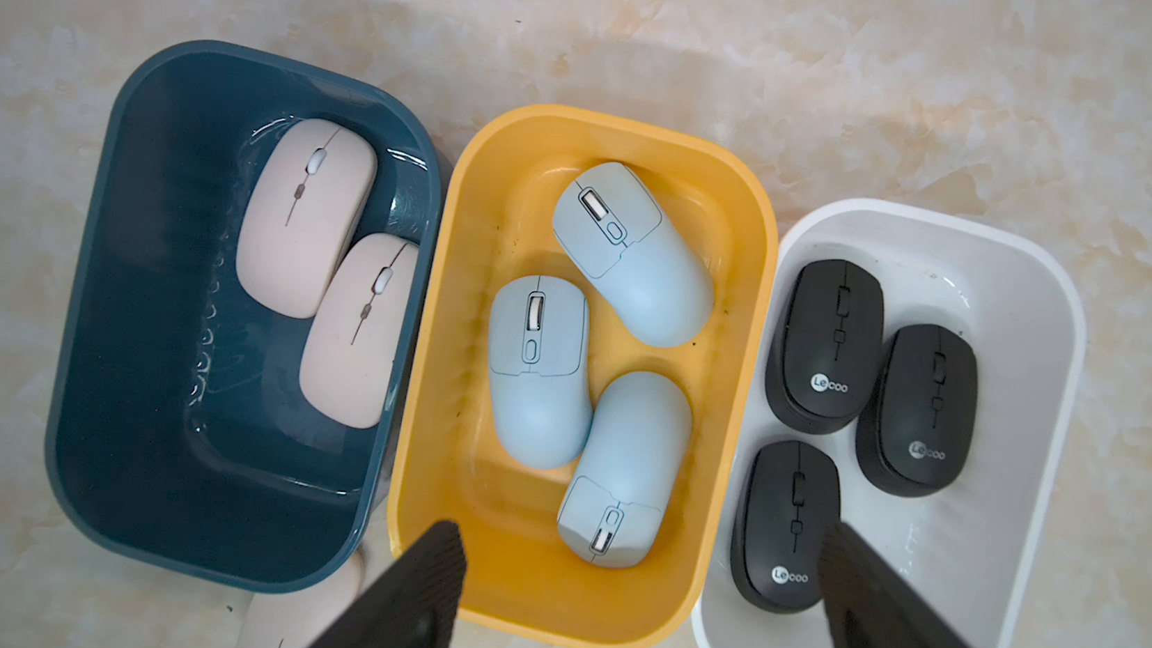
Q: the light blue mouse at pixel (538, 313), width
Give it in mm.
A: 55 mm
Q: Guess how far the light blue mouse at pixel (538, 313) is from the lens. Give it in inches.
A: 10.4 in
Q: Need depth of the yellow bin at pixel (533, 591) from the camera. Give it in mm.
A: 255 mm
